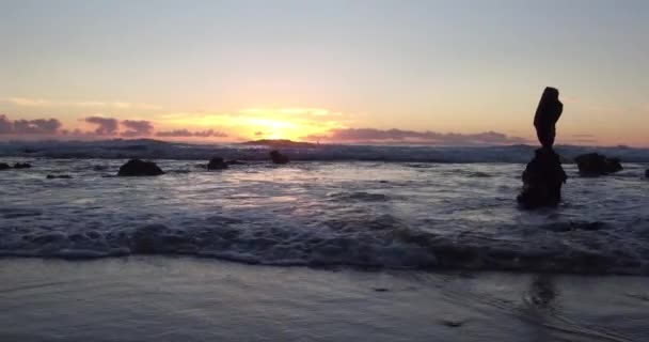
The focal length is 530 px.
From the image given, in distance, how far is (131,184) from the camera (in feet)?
53.6

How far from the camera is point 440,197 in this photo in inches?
517

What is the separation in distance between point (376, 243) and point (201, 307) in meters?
3.15

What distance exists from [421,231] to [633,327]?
12.5 ft

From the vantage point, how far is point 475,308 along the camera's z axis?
489 centimetres

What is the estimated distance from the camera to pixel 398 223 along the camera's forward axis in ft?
28.6

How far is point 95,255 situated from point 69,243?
0.79 metres

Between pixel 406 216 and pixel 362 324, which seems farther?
pixel 406 216

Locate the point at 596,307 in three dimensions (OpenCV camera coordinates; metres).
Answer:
(2.51, 1.26, 4.93)

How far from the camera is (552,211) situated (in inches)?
420

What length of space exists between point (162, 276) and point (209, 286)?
76cm

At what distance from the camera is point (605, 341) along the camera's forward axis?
411 cm

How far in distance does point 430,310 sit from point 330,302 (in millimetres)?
925

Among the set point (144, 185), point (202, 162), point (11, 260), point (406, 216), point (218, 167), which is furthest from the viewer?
point (202, 162)

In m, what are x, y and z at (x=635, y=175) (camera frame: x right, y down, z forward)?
(13.26, 0.20, 22.73)

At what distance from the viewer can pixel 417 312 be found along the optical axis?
4.77 metres

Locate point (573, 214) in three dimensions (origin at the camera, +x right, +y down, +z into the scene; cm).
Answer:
(473, 82, 1012)

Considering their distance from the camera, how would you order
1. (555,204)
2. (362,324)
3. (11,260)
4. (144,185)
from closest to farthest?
(362,324) → (11,260) → (555,204) → (144,185)

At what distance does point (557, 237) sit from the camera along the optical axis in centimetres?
775

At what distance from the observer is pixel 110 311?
467 centimetres

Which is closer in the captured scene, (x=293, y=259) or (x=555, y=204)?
(x=293, y=259)

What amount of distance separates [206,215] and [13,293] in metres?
4.47

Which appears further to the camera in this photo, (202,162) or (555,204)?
(202,162)
